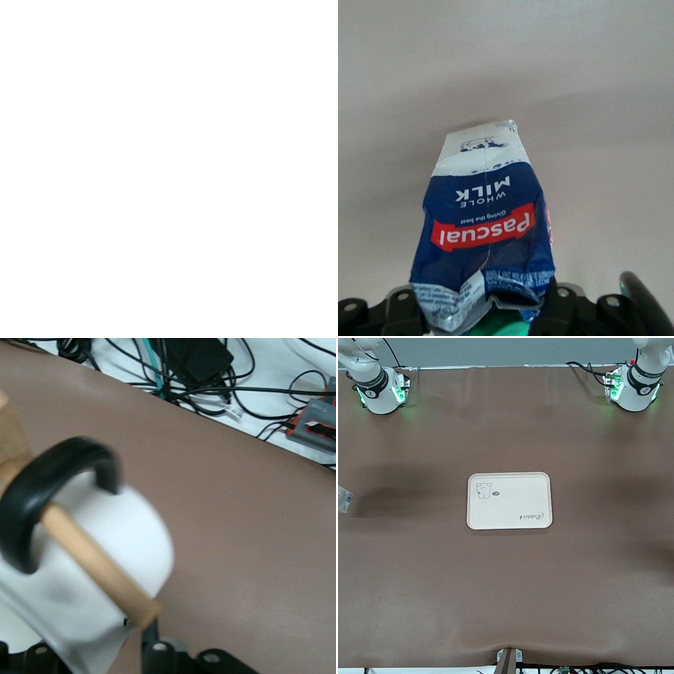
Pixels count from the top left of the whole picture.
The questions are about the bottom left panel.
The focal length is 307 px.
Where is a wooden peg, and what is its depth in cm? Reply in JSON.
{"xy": [98, 568], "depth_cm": 10.3}
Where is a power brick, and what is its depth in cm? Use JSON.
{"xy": [218, 372], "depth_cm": 50.5}
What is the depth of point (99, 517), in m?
0.137
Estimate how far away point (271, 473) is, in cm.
49.9
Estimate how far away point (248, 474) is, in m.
0.491
